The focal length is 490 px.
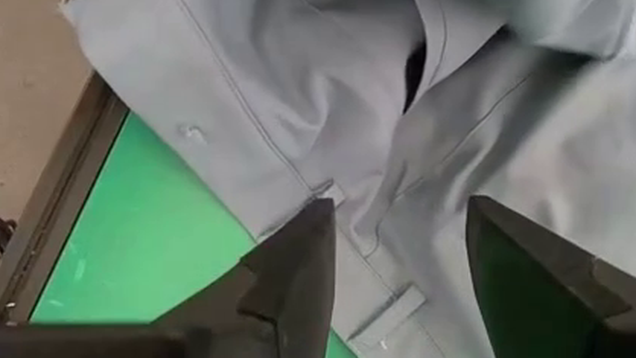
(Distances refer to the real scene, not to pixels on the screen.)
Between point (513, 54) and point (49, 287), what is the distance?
0.24 metres

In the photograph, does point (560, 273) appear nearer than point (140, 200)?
Yes

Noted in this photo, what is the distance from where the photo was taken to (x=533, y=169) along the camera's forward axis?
239mm

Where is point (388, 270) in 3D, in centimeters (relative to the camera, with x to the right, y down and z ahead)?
(3.8, 4.8, 26.7)

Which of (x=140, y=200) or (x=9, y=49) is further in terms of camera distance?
(x=9, y=49)

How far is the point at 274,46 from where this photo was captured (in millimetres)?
206

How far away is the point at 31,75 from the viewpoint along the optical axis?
93.8 cm

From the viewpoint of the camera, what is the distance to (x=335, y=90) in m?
0.21

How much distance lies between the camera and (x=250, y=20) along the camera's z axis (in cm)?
20.1

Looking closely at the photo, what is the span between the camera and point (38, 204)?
0.729 feet

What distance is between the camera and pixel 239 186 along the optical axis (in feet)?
0.77

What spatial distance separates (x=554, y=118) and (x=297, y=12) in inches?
5.34

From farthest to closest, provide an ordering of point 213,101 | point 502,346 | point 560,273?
point 213,101 > point 502,346 > point 560,273

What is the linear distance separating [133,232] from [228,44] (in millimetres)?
100

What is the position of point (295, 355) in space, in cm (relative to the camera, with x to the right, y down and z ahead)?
(-0.3, 2.4, 6.9)

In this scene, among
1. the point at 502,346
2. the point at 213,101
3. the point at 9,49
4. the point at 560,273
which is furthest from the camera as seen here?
the point at 9,49

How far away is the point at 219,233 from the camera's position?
0.25 metres

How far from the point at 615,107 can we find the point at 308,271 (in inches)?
9.29

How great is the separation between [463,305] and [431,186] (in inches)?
2.54

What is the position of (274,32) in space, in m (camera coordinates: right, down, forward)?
(-0.018, -0.061, 0.206)

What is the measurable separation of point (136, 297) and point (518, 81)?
214 mm

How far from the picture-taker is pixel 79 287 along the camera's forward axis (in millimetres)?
234
